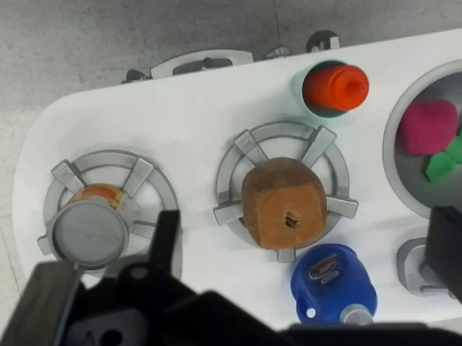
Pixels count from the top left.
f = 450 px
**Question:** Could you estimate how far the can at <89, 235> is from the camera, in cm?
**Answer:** 38.1cm

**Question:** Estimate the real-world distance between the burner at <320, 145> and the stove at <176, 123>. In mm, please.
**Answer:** 140mm

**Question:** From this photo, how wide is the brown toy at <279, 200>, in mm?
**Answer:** 76mm

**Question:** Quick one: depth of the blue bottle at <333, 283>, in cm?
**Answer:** 39.9cm

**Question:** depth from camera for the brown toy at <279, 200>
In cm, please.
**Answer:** 39.0cm

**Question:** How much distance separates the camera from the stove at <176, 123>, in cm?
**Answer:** 44.5cm

